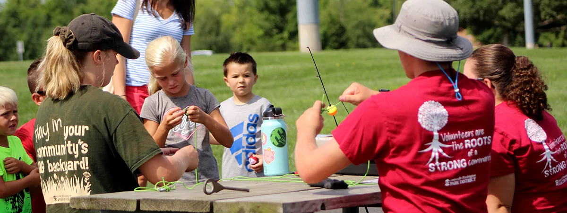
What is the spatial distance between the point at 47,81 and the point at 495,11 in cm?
5898

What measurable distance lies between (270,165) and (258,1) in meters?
64.5

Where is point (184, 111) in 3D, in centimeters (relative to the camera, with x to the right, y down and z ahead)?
(-56, 3, 363)

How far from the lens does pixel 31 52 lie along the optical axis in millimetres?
75000

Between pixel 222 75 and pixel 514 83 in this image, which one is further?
pixel 222 75

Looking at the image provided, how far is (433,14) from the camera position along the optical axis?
2652 millimetres

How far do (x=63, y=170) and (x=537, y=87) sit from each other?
2515 millimetres

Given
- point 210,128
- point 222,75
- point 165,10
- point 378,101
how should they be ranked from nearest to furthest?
point 378,101
point 210,128
point 165,10
point 222,75

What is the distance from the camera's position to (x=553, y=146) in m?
3.44

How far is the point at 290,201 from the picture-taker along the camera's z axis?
2.47 m

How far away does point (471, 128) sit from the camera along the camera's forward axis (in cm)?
263

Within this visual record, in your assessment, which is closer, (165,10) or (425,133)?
(425,133)

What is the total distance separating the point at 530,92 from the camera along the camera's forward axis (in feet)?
11.4

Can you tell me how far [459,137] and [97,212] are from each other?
1702mm

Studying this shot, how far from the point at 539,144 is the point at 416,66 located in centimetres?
110

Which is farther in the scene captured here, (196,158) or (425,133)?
(196,158)

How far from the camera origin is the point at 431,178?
257cm

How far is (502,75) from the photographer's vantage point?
11.6 feet

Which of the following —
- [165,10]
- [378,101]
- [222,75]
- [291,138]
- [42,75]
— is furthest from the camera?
[222,75]

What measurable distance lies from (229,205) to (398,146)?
72cm

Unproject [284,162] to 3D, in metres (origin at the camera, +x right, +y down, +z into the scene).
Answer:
(0.01, 0.33, 3.78)

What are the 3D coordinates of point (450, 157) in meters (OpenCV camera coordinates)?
(0.67, 0.20, 2.59)

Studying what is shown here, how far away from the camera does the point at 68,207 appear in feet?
10.3
